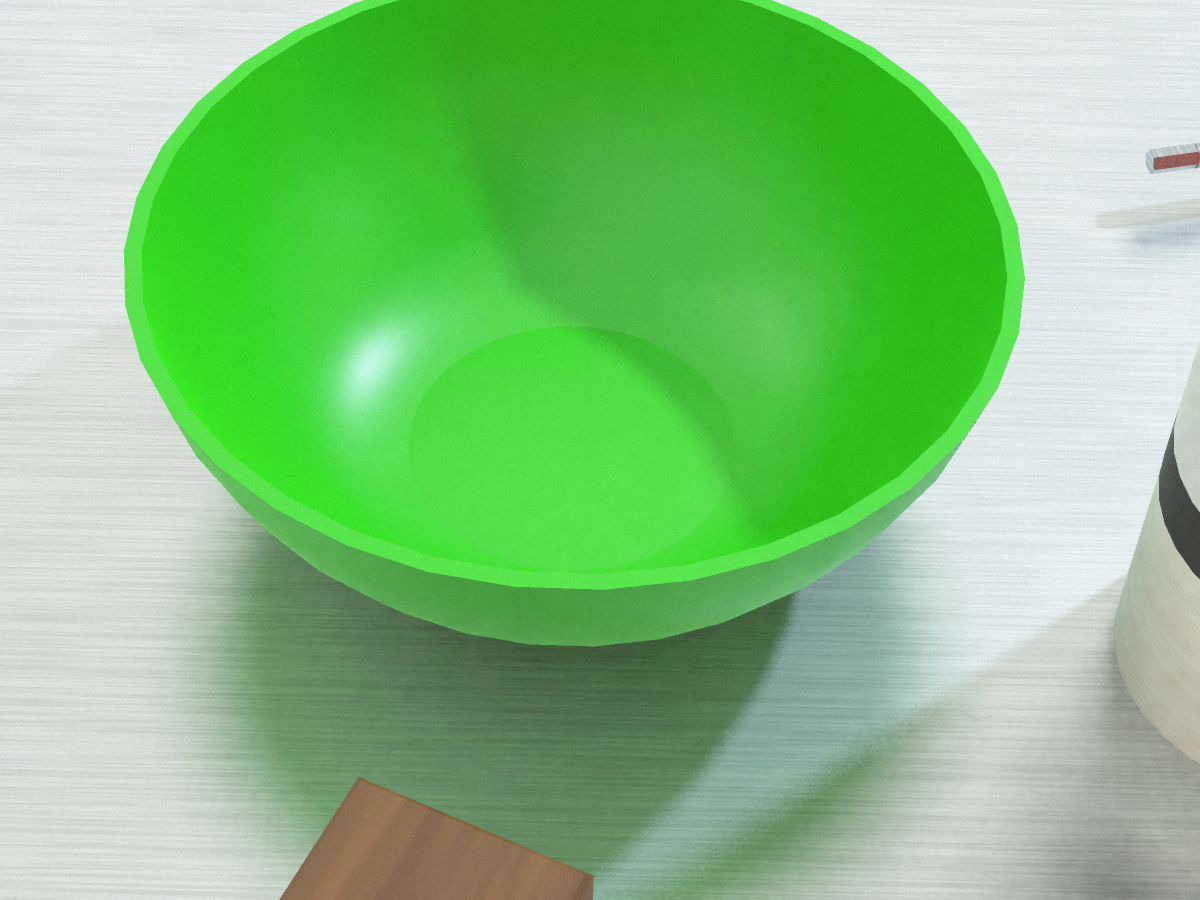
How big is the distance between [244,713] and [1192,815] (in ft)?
0.534

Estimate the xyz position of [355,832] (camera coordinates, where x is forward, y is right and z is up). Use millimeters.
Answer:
(323, -35, -55)

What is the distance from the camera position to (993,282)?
0.393 metres

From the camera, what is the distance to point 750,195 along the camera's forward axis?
1.472 ft

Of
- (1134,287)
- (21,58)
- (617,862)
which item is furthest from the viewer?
(21,58)

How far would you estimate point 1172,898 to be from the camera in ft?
1.221

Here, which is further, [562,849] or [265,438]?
[265,438]

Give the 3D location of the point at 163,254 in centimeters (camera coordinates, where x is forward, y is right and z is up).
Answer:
(39.6, -7.6, 3.4)

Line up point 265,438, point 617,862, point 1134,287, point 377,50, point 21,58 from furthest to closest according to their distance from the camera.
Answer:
point 21,58 → point 1134,287 → point 377,50 → point 265,438 → point 617,862

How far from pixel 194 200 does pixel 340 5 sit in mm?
129

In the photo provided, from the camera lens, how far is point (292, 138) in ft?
1.413

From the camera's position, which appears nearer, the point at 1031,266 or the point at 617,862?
the point at 617,862

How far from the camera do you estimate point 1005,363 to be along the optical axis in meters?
0.373

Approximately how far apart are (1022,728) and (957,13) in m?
0.201

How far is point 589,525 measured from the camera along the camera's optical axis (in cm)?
41.7

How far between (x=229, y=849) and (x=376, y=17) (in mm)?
161

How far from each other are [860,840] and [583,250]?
13.9cm

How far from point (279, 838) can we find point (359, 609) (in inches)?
1.93

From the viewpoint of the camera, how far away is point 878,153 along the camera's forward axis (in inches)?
16.89

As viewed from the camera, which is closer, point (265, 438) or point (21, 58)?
point (265, 438)

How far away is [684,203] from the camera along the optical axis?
453 millimetres

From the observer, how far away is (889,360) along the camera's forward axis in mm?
421

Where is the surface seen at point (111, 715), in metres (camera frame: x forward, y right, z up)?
(0.392, -0.084, -0.046)
